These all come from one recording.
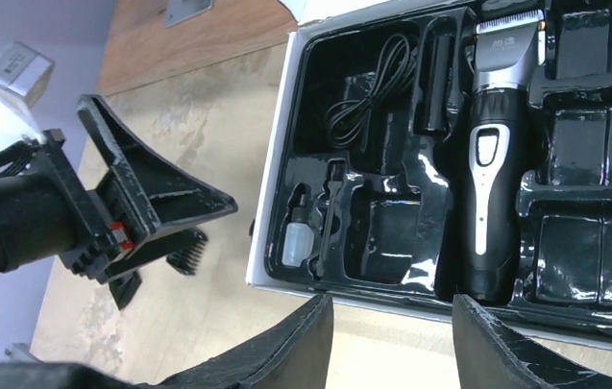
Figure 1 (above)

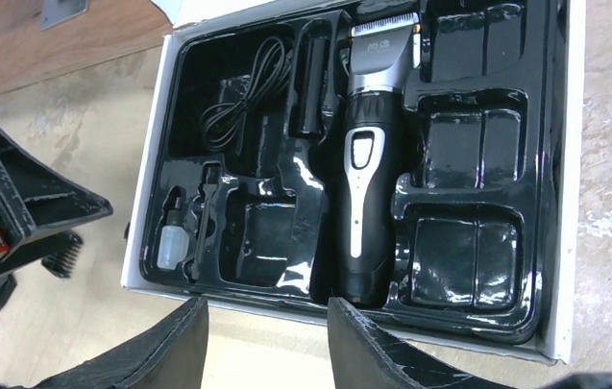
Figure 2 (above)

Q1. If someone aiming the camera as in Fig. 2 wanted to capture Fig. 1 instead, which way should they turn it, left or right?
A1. Left.

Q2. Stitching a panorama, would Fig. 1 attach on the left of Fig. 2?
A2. Yes.

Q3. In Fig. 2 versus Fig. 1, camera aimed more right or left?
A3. Right.

